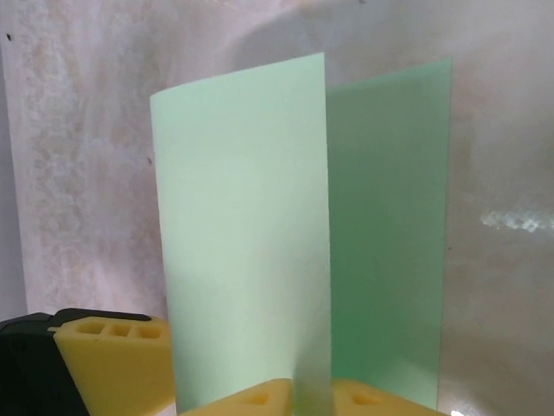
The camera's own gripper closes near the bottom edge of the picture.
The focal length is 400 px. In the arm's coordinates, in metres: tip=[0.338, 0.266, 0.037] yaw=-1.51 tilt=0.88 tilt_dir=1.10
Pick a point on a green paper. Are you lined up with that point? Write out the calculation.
Green paper: at (389, 119)
Spot straight below the gripper: (312, 397)
Gap right in the picture ≈ 0.005 m
Gap up in the picture ≈ 0.068 m
Picture right, in the arm's axes = (cos(yaw), sin(yaw)) = (cos(-1.51), sin(-1.51)) = (0.061, -0.998)
Picture up, in the arm's axes = (-sin(yaw), cos(yaw)) = (0.998, 0.061)
Move = gap right · picture right + gap up · picture up = 0.005 · (0.061, -0.998) + 0.068 · (0.998, 0.061) = (0.068, -0.001) m
New position = tip + move = (0.338, 0.266) + (0.068, -0.001) = (0.406, 0.265) m
Length of the move = √(0.068² + (-0.001)²) = 0.068 m
Lined up (within 0.02 m)? 0.068 ≥ 0.02, so no
